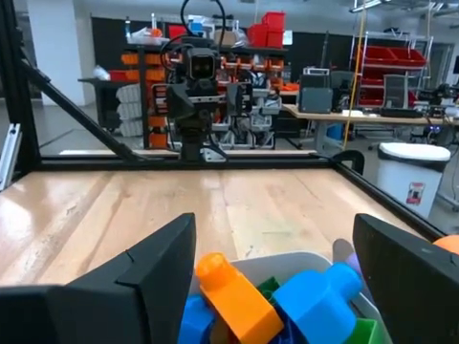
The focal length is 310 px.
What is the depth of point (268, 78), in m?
2.27
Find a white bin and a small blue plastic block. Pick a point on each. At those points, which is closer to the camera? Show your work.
White bin: at (412, 161), depth: about 198.3 cm
Small blue plastic block: at (313, 297), depth: about 20.5 cm
Compare the depths: 20.5 < 198.3
Closer to the camera: small blue plastic block
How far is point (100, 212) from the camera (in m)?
0.51
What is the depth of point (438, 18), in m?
4.80
